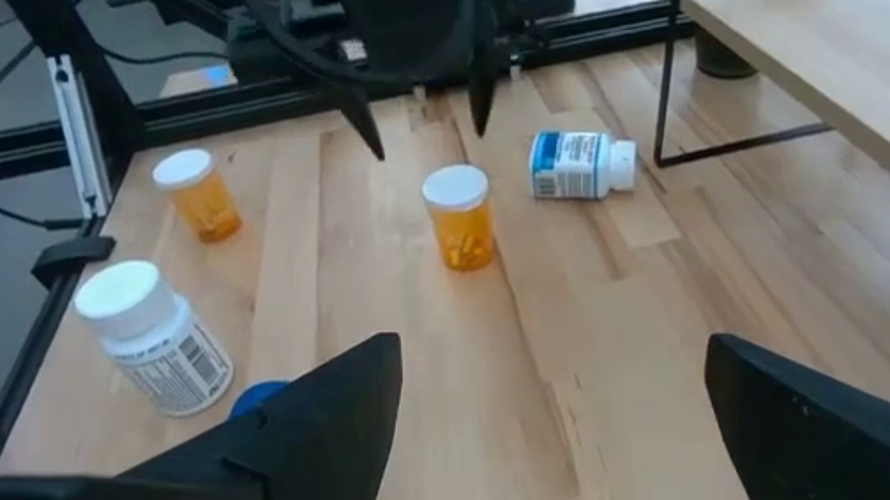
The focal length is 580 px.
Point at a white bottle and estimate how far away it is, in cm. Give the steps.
Position in the image: (159, 343)
Edges: (99, 273), (212, 401)
Size in the image = sqrt((212 - 99)**2 + (401 - 273)**2) = 171 px
Real size ~ 9.9 cm
Depth = focal length * real size / size in the image = 580 * 9.9 / 171 = 33.6 cm
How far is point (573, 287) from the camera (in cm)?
40.3
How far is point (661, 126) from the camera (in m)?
0.46
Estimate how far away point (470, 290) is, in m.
0.41
